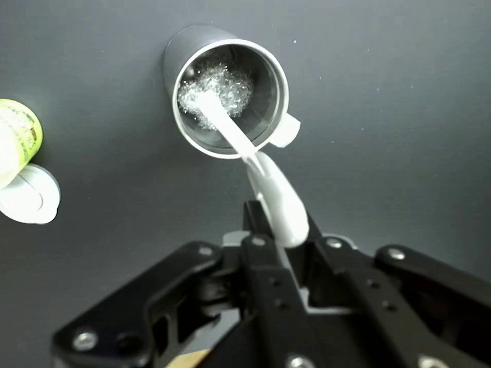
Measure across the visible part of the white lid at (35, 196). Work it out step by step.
Actual span ≈ 8.6 cm
Opposite edges: (8, 217), (56, 180)
Span in the image = √((56 − 8)² + (217 − 180)²) = 61 px
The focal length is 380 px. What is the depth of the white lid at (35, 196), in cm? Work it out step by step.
Distance = focal length × actual span ÷ span in the image = 380 × 8.6 ÷ 61 = 53.6 cm
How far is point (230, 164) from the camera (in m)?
0.537
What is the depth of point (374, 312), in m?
0.087
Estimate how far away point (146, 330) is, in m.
0.087
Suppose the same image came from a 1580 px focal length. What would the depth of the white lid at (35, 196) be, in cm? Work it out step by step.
Distance = focal length × actual span ÷ span in the image = 1580 × 8.6 ÷ 61 = 222.8 cm
